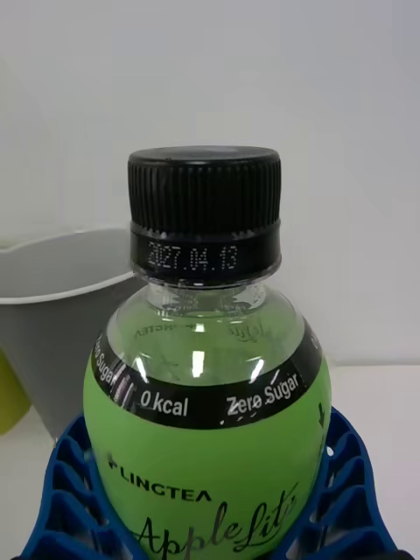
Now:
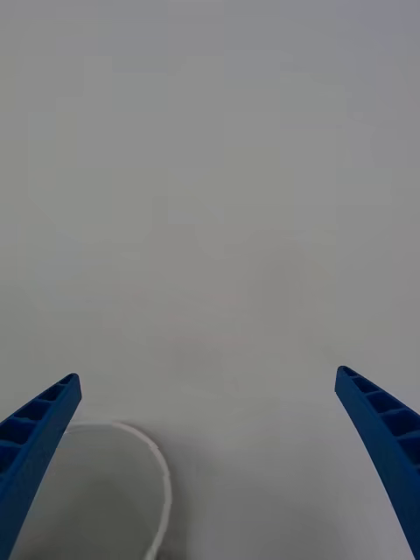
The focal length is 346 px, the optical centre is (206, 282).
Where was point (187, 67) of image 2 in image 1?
out of view
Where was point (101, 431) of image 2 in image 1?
[104, 233]
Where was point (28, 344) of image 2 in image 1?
[36, 156]
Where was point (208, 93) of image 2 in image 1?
out of view
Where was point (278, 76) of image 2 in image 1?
out of view
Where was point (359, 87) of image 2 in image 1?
out of view
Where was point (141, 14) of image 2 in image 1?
out of view
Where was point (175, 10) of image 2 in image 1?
out of view
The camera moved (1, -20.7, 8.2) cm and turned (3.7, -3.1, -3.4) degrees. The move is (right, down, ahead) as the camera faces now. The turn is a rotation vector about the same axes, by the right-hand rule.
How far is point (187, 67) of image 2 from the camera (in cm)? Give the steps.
Same point in image 1: out of view, so can't triangulate
Depth by eye: about 35.2 cm
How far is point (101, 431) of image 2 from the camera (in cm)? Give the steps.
Same point in image 1: (104, 233)
Lens distortion: small
With the camera's turn undone = (104, 233) rotated by (-3.7, 3.1, 3.4) degrees = (127, 251)
Shift in y = 251 - 431 = -180 px
Pixels from centre = 251 - 282 = -31 px
Depth = (focal length * move down - pixels from centre * move ahead) / shift = (346 * (-20.7) - (-31) * 8.2) / (-180) = (-7162.2 - (-254.2)) / (-180) = -6908 / (-180) = 38.4 cm
